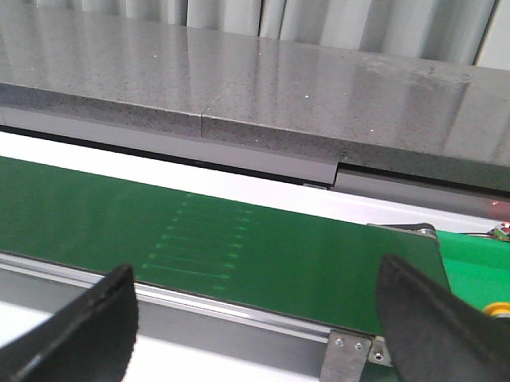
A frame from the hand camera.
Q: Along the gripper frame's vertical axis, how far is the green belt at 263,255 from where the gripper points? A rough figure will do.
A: 13 centimetres down
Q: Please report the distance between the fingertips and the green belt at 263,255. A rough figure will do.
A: 27 centimetres
